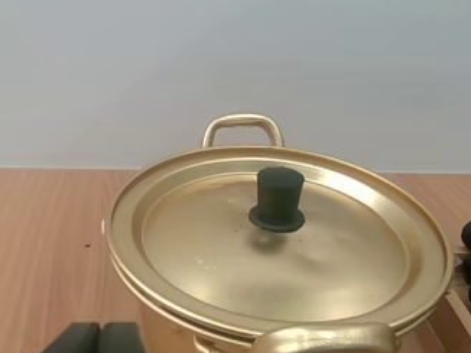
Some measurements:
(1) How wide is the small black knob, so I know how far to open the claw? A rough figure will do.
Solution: 0.02 m.
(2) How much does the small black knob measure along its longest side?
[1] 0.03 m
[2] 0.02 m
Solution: 1
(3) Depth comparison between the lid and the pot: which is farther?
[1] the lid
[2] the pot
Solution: 1
